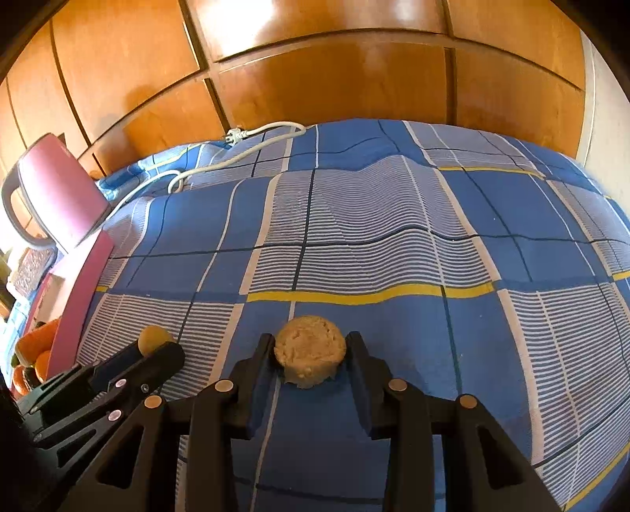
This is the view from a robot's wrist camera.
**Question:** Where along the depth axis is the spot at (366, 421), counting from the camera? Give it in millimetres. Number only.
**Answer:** 69

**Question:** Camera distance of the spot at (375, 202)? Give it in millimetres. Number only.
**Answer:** 188

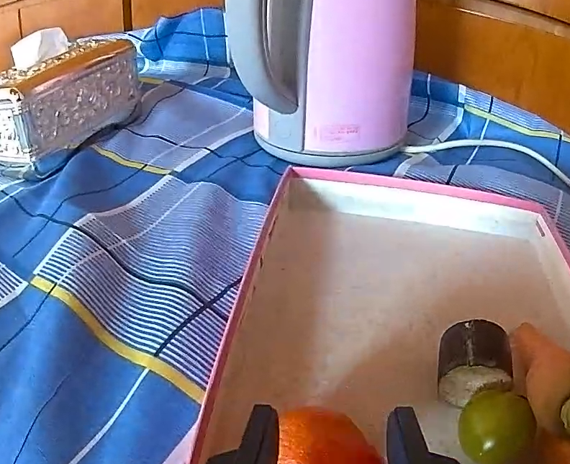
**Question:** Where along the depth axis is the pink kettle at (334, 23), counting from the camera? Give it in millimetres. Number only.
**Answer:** 306

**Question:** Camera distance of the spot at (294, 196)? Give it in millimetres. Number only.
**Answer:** 308

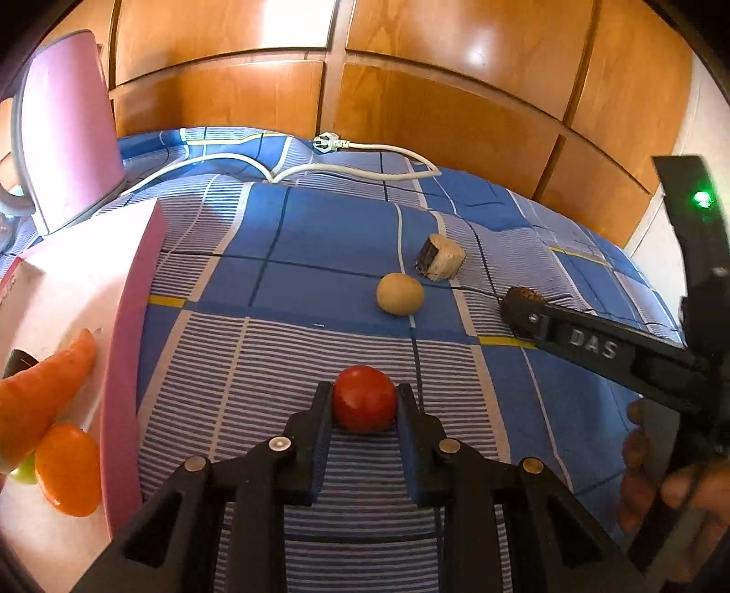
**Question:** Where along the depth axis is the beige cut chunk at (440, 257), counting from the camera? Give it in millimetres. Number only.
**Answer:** 187

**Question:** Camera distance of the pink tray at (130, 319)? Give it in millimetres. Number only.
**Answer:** 104

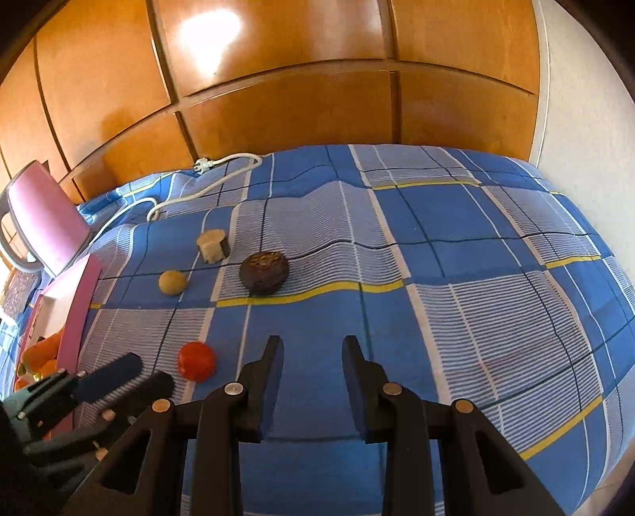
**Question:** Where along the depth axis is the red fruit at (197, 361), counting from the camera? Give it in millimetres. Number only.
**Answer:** 148

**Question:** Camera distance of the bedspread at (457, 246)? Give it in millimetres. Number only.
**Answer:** 207

